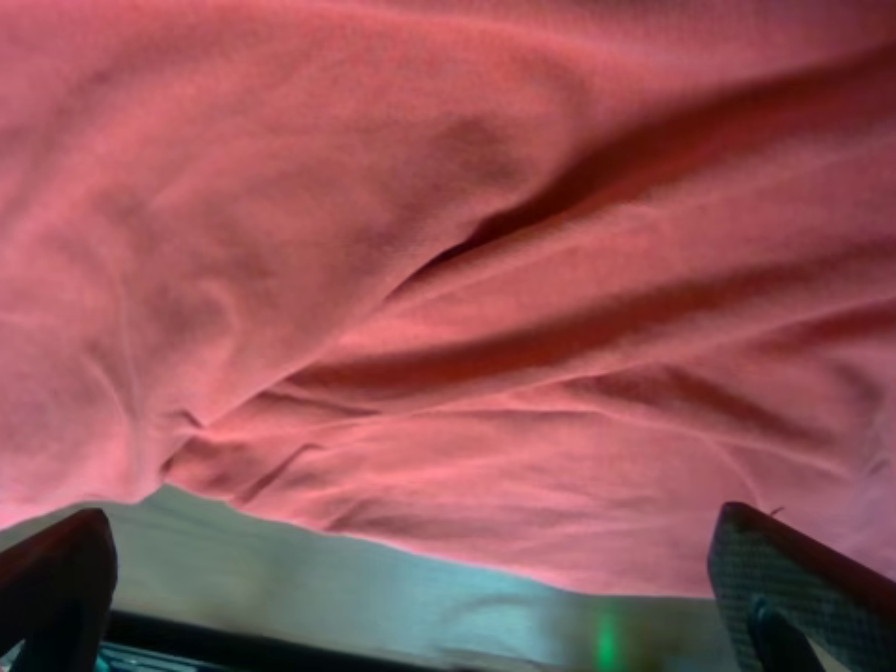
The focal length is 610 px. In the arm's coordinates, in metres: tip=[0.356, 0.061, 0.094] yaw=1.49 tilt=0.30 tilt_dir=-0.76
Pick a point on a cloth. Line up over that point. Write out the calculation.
Cloth: pixel (484, 280)
Spot straight below the gripper: (478, 236)
Gap right in the image ≈ 0.003 m
Gap up in the image ≈ -0.015 m
Image right, in the arm's axes = (cos(yaw), sin(yaw)) = (cos(1.49), sin(1.49)) = (0.081, 0.997)
Image up, in the arm's axes = (-sin(yaw), cos(yaw)) = (-0.997, 0.081)
Move = gap right · image right + gap up · image up = 0.003 · (0.081, 0.997) + (-0.015) · (-0.997, 0.081) = (0.015, 0.002) m
Target = tip + move = (0.356, 0.061) + (0.015, 0.002) = (0.371, 0.063) m
Length of the move = √(0.015² + 0.002²) = 0.015 m
Lined up before the move (within 0.02 m)? 0.015 < 0.02, so yes
